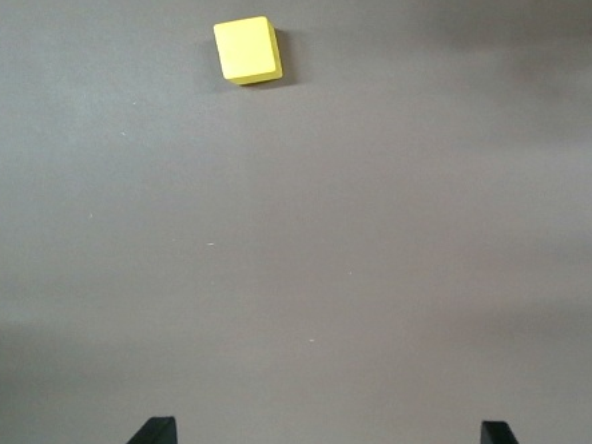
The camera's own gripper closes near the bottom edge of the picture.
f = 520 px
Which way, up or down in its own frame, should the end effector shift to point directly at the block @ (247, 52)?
Up

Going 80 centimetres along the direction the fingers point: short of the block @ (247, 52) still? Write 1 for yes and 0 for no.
0

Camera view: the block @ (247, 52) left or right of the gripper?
Left

